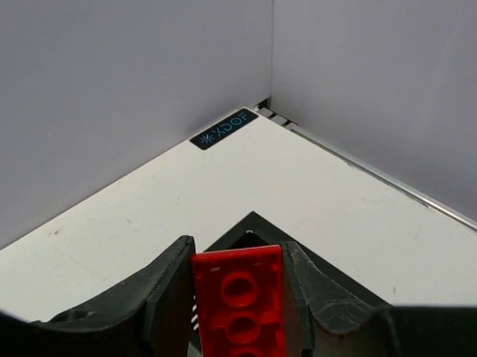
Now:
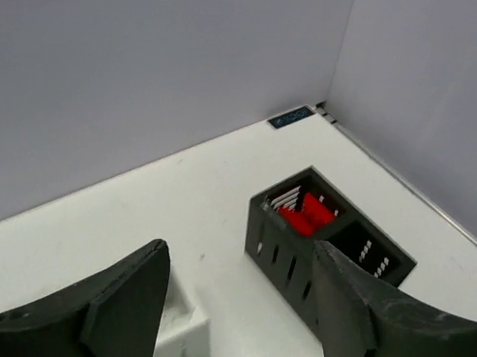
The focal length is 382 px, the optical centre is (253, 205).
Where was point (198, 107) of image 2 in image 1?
[61, 143]
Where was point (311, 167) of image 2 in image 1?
[253, 213]
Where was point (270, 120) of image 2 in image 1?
[194, 139]
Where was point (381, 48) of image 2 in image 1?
[331, 0]
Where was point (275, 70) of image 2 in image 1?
[179, 62]
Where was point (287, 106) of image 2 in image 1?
[216, 115]
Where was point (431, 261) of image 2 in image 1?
out of view
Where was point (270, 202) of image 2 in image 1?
hidden
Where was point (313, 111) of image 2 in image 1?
[254, 114]
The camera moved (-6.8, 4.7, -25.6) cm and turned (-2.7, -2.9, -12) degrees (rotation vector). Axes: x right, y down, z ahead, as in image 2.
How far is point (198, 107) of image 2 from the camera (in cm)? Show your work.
In image 1: (61, 143)
Lens distortion: small
Corrected for the turn = (61, 143) rotated by (2.7, 2.9, 12) degrees = (101, 90)
Shift in x = 101 - 198 = -97 px
Pixels from centre = 101 - 253 = -152 px
Depth = (focal length * move right - pixels from centre * move ahead) / shift = (382 * (-6.8) - (-152) * (-25.6)) / (-97) = (-2597.6 - 3891.2) / (-97) = -6488.8 / (-97) = 66.9 cm
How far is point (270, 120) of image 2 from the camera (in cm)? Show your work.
In image 1: (194, 139)
Lens distortion: small
Corrected for the turn = (194, 139) rotated by (2.7, 2.9, 12) degrees = (230, 112)
Shift in x = 230 - 270 = -40 px
Pixels from centre = 230 - 253 = -23 px
Depth = (focal length * move right - pixels from centre * move ahead) / shift = (382 * (-6.8) - (-23) * (-25.6)) / (-40) = (-2597.6 - 588.8) / (-40) = -3186.4 / (-40) = 79.7 cm
